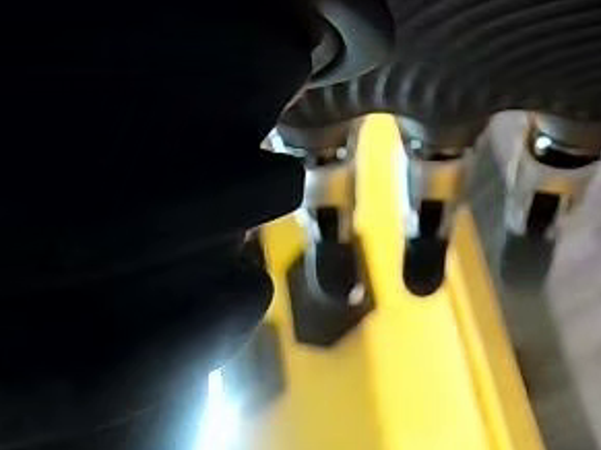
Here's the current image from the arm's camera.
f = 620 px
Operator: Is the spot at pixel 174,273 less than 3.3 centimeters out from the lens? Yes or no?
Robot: no
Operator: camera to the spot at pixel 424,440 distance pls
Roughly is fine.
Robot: 53 centimeters
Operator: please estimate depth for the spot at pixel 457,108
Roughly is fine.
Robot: 10 centimeters
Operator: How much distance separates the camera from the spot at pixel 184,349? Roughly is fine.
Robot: 6 centimeters
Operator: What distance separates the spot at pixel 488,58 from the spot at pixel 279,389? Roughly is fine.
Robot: 67 centimeters
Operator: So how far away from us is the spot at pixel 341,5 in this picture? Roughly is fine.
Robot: 7 centimeters
